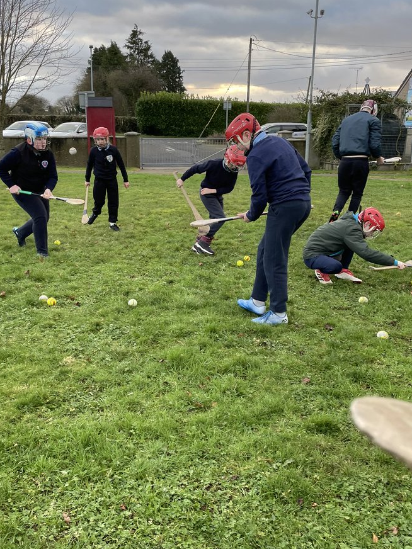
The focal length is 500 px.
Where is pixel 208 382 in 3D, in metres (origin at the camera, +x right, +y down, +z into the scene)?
(0.02, 0.80, 3.69)

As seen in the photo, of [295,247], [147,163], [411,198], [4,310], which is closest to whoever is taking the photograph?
[4,310]

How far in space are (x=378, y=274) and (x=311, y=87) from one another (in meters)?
16.5

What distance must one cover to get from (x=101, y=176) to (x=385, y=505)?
719cm

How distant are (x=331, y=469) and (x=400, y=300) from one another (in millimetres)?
3179

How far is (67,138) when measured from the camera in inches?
794

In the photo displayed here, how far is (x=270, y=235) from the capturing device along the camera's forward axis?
464 cm

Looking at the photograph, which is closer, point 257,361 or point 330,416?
point 330,416

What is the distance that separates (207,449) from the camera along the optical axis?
115 inches

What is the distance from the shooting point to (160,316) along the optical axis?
4.92 m

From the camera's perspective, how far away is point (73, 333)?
4500 millimetres

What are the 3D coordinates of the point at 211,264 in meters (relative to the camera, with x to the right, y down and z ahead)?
(0.08, -0.13, 6.80)

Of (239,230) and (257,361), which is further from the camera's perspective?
(239,230)

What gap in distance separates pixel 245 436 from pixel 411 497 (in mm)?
937

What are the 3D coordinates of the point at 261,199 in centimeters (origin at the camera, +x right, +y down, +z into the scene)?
(49, -66, 441)

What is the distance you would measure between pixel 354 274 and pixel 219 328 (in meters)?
2.58

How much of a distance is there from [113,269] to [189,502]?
425cm

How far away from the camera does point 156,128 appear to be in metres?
36.5

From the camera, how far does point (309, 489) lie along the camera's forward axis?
2.63 metres

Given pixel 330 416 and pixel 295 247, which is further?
pixel 295 247

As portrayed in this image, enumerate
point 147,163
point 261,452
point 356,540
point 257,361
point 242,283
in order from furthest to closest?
point 147,163, point 242,283, point 257,361, point 261,452, point 356,540

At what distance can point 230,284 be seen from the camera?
5996mm

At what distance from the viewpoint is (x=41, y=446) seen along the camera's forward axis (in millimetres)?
2894
